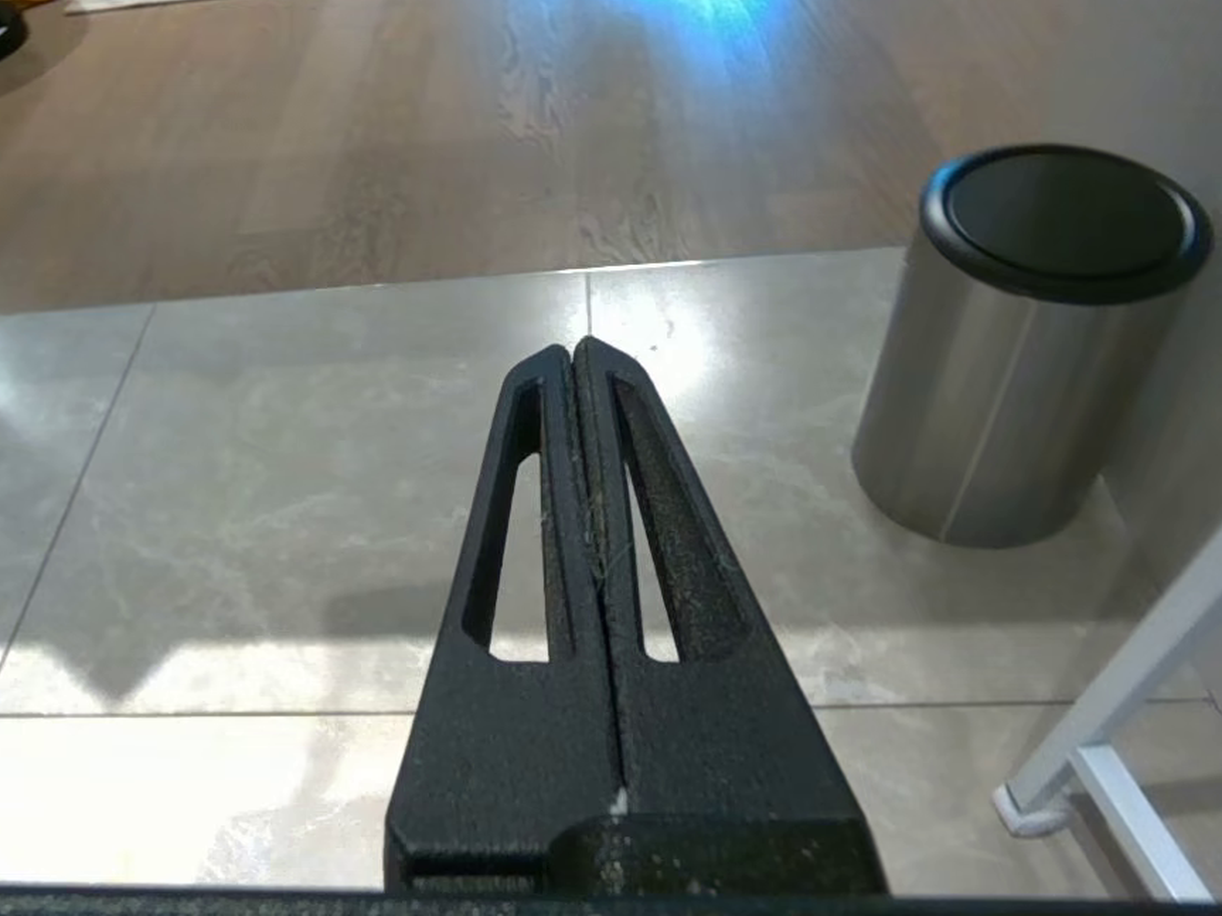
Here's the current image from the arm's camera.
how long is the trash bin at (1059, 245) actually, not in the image Roughly 35.3 cm.
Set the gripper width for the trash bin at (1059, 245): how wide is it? Roughly 19.4 cm.
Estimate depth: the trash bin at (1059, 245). Roughly 68.0 cm.
